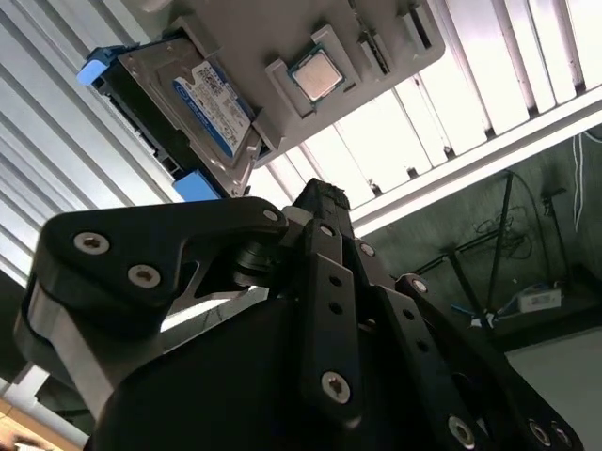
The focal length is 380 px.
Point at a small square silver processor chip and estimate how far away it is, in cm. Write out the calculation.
Position in the image: (316, 75)
Edge pixels: (304, 59), (329, 92)
Size in pixels = √((329 - 304)² + (92 - 59)²) = 41 px
Actual size ≈ 3.4 cm
Distance from the camera = focal length · actual size / size in pixels = 380 · 3.4 / 41 = 31.5 cm
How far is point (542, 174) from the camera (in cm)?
125.8
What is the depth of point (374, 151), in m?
0.370
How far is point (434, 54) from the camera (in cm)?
31.4
